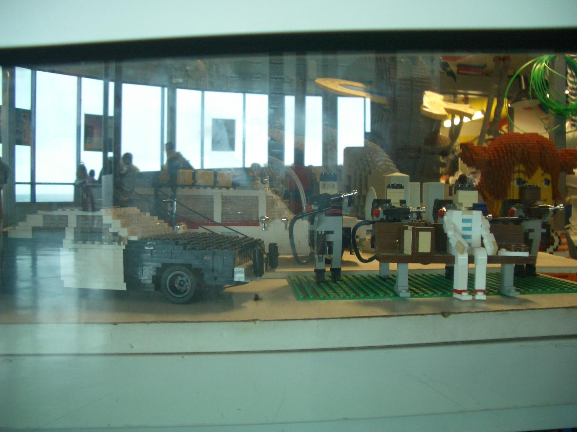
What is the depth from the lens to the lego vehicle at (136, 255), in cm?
49.0
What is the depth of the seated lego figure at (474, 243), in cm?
47.0
